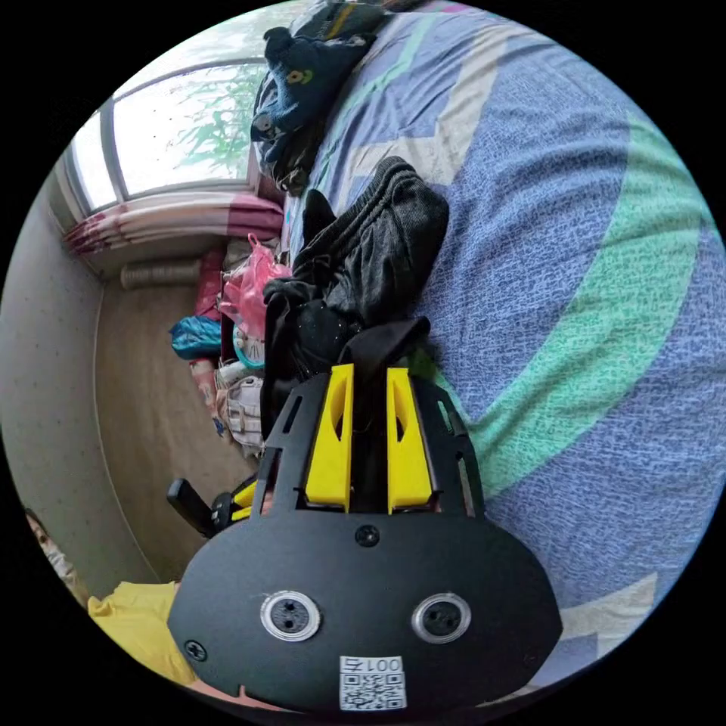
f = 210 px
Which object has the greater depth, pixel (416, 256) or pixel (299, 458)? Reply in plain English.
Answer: Of pixel (416, 256) and pixel (299, 458), the camera is farther from pixel (416, 256).
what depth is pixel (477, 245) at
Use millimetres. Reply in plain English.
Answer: The z-distance from the camera to pixel (477, 245) is 117 millimeters.
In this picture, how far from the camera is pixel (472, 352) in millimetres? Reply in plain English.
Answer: Looking through the camera, pixel (472, 352) is about 133 millimeters away.
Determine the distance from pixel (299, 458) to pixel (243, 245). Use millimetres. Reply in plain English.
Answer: Between pixel (299, 458) and pixel (243, 245), the distance is 2117 millimeters.
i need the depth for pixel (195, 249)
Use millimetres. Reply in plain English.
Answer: The camera is separated from pixel (195, 249) by 1498 millimeters.
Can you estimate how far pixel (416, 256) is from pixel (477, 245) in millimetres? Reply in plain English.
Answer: The vector from pixel (477, 245) to pixel (416, 256) has a length of 49 millimeters.
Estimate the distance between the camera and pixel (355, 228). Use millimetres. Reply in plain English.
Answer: The range from the camera to pixel (355, 228) is 214 millimeters.
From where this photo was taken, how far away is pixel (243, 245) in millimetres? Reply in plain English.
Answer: By my estimate, pixel (243, 245) is 1521 millimeters from the camera.
